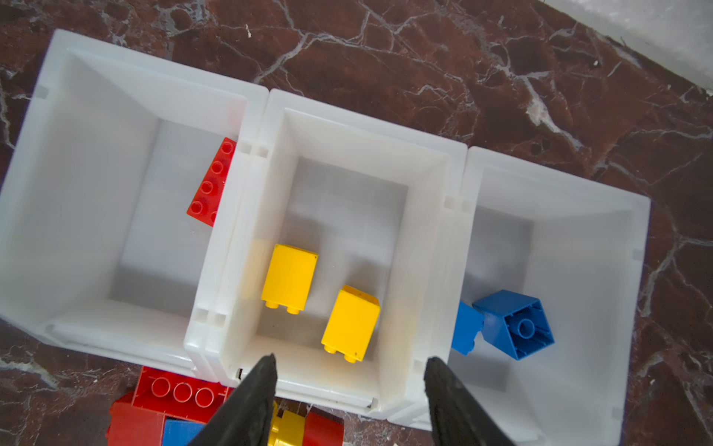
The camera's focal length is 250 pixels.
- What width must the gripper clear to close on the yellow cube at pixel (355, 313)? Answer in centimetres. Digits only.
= 3.3
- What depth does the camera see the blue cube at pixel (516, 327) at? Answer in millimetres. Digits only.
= 183
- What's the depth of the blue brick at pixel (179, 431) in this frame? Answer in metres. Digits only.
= 0.189
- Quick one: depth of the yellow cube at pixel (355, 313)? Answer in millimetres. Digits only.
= 182
